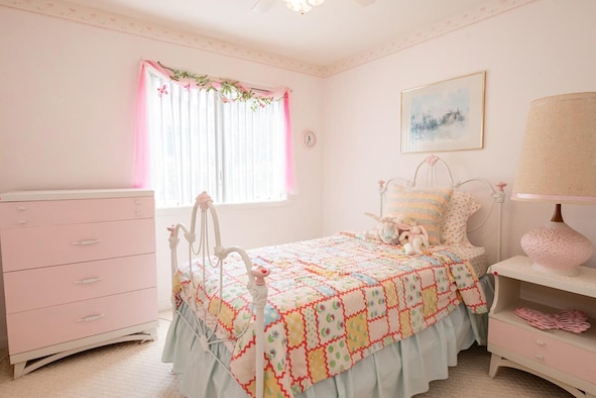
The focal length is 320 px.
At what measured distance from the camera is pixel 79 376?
209 centimetres

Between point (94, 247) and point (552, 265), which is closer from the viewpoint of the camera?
point (552, 265)

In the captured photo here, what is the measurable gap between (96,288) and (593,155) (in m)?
3.19

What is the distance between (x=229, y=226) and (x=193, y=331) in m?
1.66

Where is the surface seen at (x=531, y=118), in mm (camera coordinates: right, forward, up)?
(1378, 1884, 472)

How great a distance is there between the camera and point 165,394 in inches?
75.9

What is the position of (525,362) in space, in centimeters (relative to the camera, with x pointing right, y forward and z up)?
(137, 193, -98)

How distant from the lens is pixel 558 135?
1761mm

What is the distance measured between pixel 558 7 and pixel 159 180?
3432 mm

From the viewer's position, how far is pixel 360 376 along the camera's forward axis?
155 centimetres

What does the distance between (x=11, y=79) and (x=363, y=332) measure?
303cm

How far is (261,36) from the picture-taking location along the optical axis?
312cm

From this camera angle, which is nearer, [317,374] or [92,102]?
[317,374]

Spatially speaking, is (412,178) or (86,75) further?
(412,178)

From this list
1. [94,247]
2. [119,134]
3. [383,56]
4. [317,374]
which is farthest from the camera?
[383,56]

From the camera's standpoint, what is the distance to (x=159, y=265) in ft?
9.85

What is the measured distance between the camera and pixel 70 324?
2185 millimetres

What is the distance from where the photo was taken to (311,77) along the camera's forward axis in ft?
13.0

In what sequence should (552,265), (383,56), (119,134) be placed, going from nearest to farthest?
(552,265)
(119,134)
(383,56)

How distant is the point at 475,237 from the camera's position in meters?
2.75

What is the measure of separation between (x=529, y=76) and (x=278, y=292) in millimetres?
2420

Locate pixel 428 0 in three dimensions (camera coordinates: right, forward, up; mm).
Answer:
(1014, 2479, 1545)

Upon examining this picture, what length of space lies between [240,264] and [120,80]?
6.63ft
